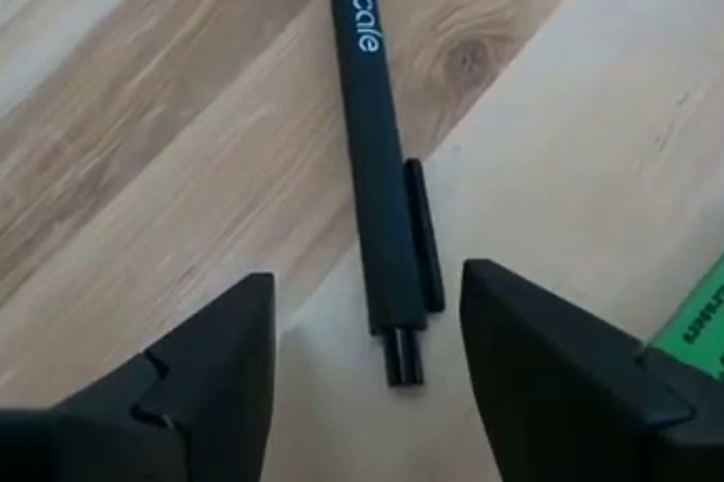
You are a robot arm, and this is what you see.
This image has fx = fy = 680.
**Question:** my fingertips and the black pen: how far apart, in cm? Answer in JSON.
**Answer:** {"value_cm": 4.6}

